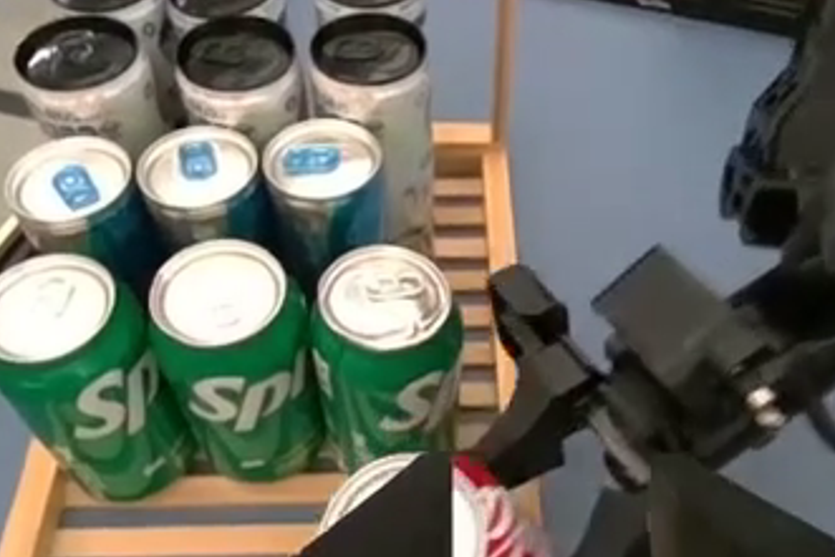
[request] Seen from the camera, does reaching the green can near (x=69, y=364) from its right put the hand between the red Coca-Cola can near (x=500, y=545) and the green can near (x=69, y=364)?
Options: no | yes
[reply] yes
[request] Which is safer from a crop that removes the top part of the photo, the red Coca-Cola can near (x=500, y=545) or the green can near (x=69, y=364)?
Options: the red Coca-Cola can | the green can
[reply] the red Coca-Cola can
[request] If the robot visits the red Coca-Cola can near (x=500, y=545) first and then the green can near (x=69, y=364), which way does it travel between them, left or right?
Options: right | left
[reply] left
